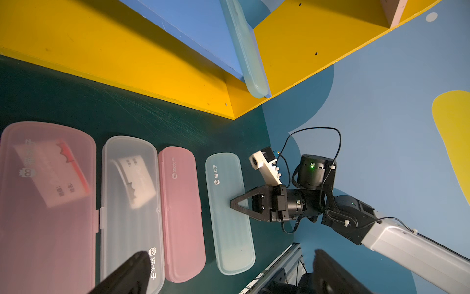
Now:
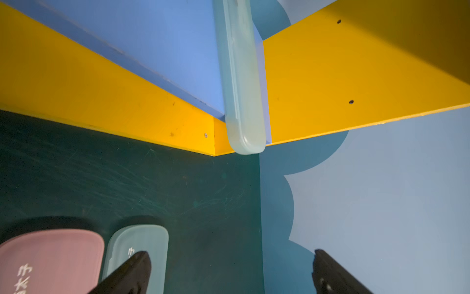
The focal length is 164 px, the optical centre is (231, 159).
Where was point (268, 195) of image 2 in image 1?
[278, 151]
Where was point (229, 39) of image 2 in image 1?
[238, 35]
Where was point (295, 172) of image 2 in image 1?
[296, 127]
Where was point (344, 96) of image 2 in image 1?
[309, 51]
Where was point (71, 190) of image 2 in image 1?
[173, 132]
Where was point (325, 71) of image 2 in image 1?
[297, 38]
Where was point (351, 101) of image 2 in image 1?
[316, 53]
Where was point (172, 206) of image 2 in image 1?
[217, 148]
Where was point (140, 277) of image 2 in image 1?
on the gripper
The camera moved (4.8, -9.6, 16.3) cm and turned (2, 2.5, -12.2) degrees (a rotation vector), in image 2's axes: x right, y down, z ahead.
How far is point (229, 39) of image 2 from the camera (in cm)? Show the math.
Match in image 1: (238, 35)
Lens distortion: small, but non-square pixels can throw off triangulation
Depth ≈ 17.2 cm
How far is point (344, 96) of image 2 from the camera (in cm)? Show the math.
Match in image 1: (309, 51)
Lens distortion: small, but non-square pixels can throw off triangulation
Depth ≈ 25.0 cm
